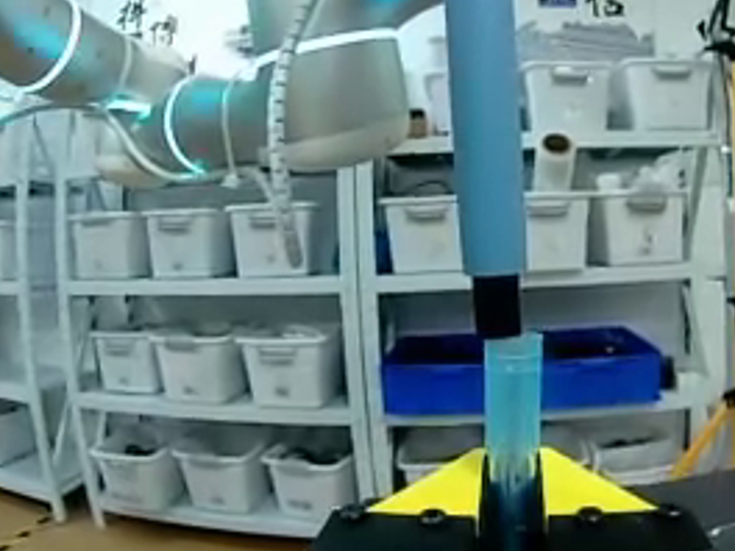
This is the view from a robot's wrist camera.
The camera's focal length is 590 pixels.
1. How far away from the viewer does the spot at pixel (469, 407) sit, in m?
1.689
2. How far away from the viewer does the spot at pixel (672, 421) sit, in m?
1.982
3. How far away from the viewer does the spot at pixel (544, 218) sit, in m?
1.589
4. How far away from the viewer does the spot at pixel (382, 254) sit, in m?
1.899
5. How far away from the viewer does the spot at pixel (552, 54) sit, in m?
2.137
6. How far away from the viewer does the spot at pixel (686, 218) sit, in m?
1.952
